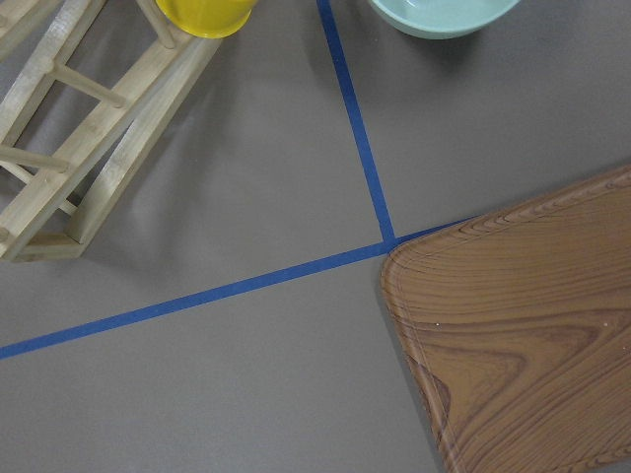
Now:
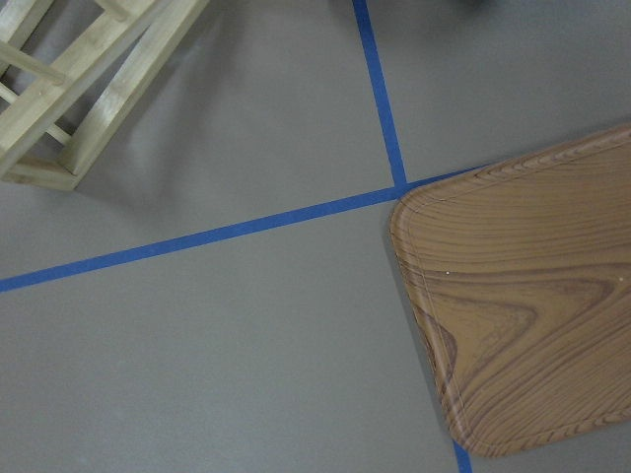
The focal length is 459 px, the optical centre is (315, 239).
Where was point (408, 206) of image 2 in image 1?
[397, 262]
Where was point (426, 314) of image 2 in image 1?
[419, 365]
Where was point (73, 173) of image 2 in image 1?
[79, 242]
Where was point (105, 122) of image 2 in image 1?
[108, 193]
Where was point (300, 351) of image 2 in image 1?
[300, 402]
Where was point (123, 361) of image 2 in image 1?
[132, 416]
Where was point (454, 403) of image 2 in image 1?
[450, 449]
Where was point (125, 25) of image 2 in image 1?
[122, 111]
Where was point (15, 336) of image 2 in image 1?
[30, 396]
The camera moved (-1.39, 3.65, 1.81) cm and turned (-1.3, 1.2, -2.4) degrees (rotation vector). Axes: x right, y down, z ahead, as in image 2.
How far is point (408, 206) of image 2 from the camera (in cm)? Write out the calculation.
Match in image 1: (397, 262)
Lens distortion: small
With the camera's turn undone = (397, 262) rotated by (1.3, -1.2, 2.4) degrees = (386, 255)
Parallax in y = 255 - 206 = 49 px
Pixels from centre = 255 - 239 = 16 px
Depth = (focal length * move down - pixels from centre * move ahead) / parallax = (459 * 3.65 - 16 * 1.81) / 49 = (1675.35 - 28.96) / 49 = 1646.39 / 49 = 33.6 cm
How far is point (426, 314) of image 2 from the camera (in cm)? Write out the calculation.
Match in image 1: (419, 365)
Lens distortion: small
With the camera's turn undone = (419, 365) rotated by (1.3, -1.2, 2.4) degrees = (403, 357)
Parallax in y = 357 - 314 = 43 px
Pixels from centre = 357 - 239 = 118 px
Depth = (focal length * move down - pixels from centre * move ahead) / parallax = (459 * 3.65 - 118 * 1.81) / 43 = (1675.35 - 213.58) / 43 = 1461.77 / 43 = 34.0 cm
